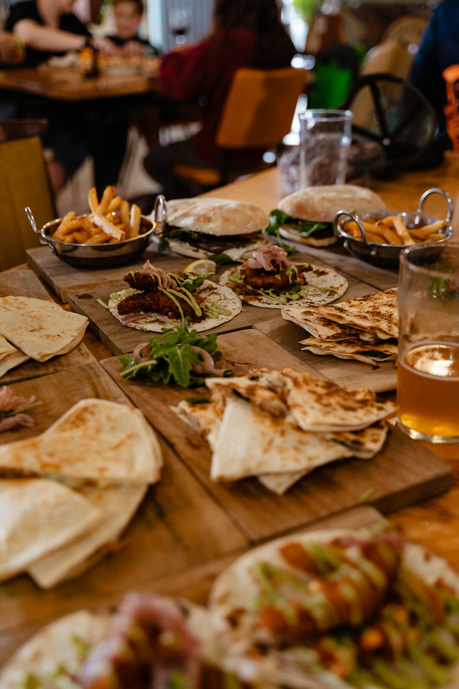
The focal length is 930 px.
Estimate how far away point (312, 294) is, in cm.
98.8
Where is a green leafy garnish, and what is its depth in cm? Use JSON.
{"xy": [174, 357], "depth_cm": 79.7}
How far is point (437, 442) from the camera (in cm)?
73.7
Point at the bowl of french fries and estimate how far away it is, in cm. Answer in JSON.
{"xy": [103, 231], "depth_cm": 103.5}
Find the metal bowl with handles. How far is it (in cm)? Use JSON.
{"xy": [103, 250], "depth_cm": 102.1}
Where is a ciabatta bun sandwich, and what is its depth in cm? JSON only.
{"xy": [321, 211], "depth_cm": 112.4}
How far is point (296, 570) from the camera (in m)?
0.590
